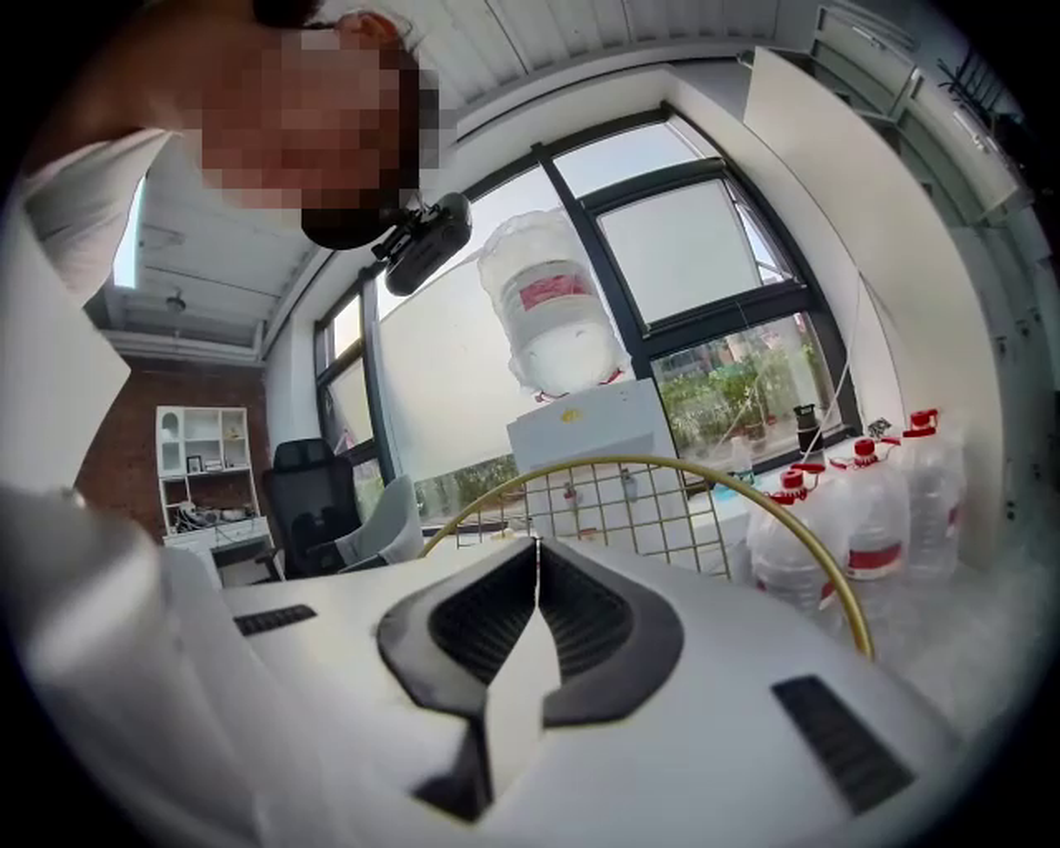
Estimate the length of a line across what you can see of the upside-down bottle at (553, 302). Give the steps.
Real span ≈ 23.1 cm
Endpoints: (501, 324), (595, 286)
Apparent span = √((595 − 501)² + (324 − 286)²) = 101 px
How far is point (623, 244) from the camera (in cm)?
104.2
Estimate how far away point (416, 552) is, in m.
0.53
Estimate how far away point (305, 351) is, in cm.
191.3
